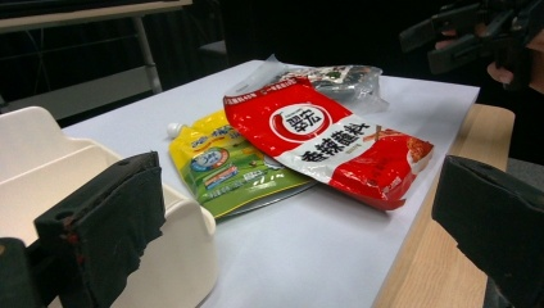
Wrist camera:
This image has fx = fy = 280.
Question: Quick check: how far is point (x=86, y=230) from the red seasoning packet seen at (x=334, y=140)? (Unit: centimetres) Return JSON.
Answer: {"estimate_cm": 27.7}

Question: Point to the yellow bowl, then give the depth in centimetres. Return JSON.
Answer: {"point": null, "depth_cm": null}

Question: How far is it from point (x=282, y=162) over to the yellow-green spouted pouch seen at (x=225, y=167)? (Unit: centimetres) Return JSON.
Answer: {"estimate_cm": 5.7}

